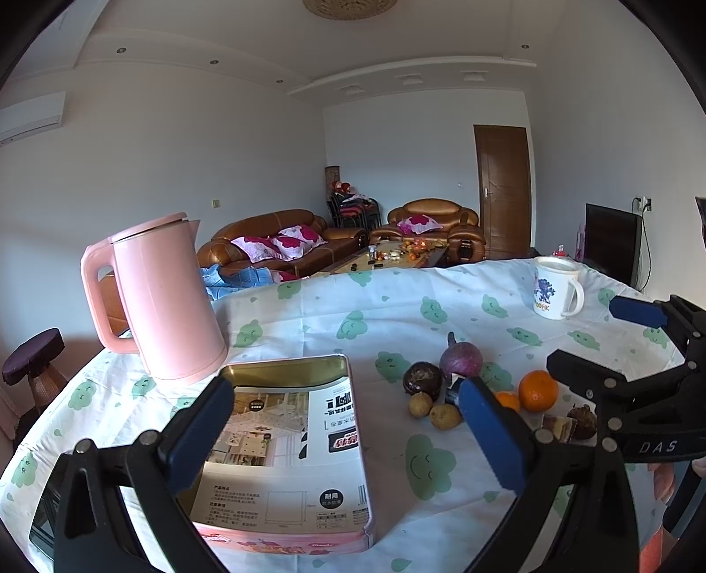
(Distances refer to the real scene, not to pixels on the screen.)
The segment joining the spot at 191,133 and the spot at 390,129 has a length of 3.09 metres.
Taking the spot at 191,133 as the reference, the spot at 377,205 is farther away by 2.19 metres.
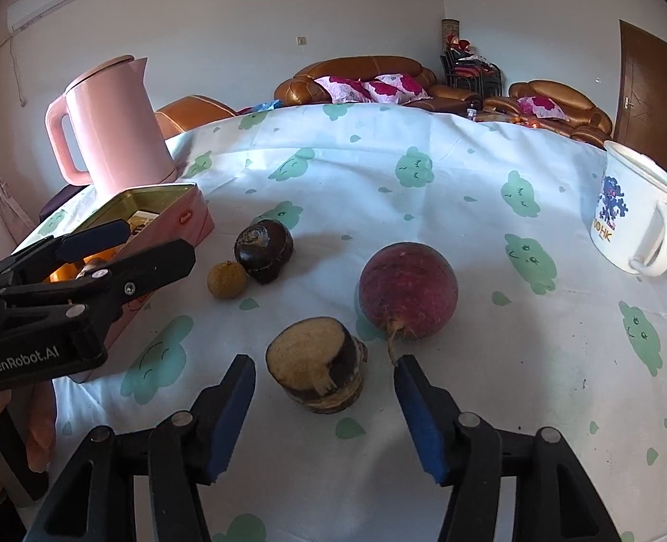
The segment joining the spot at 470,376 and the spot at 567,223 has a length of 0.22 metres.
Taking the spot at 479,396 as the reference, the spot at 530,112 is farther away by 2.10 metres.
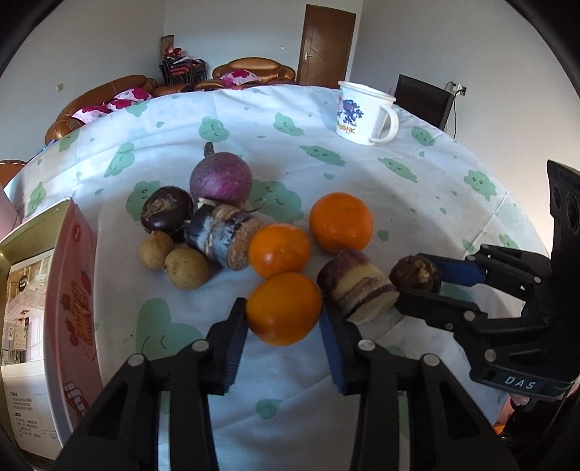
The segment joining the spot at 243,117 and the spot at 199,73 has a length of 3.93 metres.
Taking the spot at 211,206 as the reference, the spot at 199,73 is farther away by 2.59 metres.
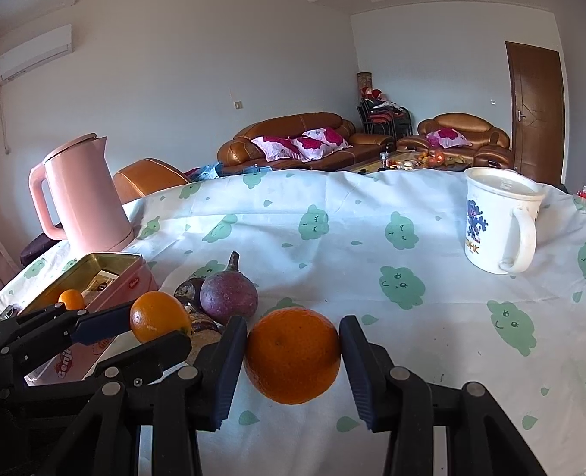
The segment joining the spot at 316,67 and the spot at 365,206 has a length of 3.86 metres.
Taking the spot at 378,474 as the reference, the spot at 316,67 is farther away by 3.21 metres.
